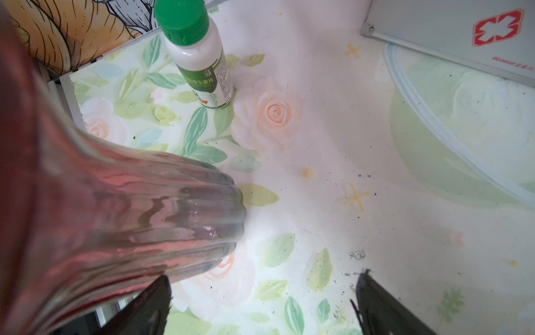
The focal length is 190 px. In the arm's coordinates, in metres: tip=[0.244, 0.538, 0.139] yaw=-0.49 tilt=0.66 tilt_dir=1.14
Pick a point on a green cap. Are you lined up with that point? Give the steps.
Green cap: at (183, 21)
Where the gripper would land if lowered vertically: (267, 244)
Gap right in the image ≈ -0.067 m
Gap up in the image ≈ 0.172 m
Image right, in the arm's axes = (cos(yaw), sin(yaw)) = (cos(-0.49), sin(-0.49)) = (0.882, -0.471)
Image up, in the arm's axes = (-sin(yaw), cos(yaw)) = (0.471, 0.882)
Move = gap right × image right + gap up × image up = -0.067 × (0.882, -0.471) + 0.172 × (0.471, 0.882) = (0.022, 0.183) m
New position = tip + move = (0.244, 0.538) + (0.022, 0.183) = (0.266, 0.721) m
Length of the move = √(0.022² + 0.183²) = 0.184 m
Lined up (within 0.02 m)? 0.184 ≥ 0.02, so no
